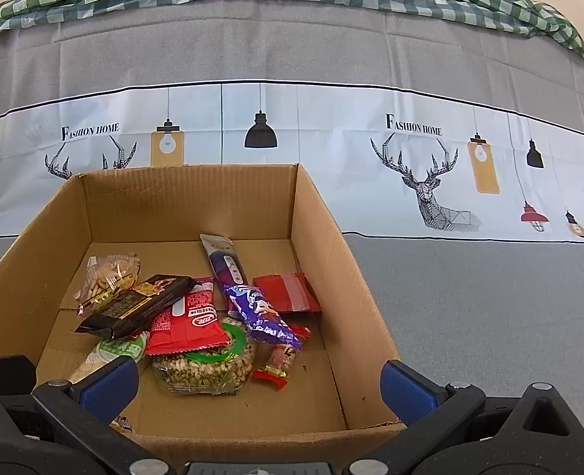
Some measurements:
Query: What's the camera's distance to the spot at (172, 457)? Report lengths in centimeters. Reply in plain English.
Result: Maybe 13.9 cm.
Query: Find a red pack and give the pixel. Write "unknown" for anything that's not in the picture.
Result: (189, 326)
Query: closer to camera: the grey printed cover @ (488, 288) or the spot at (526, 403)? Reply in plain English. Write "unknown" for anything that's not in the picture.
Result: The spot at (526, 403) is nearer the lens.
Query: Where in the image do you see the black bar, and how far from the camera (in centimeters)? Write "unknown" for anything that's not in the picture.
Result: (136, 306), 28.5 cm
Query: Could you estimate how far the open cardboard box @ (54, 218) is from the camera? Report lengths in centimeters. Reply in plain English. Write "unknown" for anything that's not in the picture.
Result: Estimated at 33.8 cm.
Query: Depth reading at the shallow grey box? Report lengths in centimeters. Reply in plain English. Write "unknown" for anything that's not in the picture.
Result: unknown
